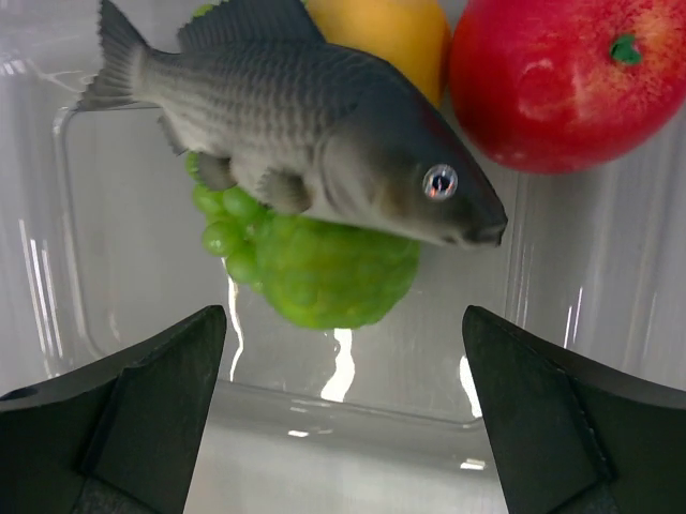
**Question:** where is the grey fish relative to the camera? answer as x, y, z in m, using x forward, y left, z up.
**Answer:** (0.131, 0.014, 0.044)

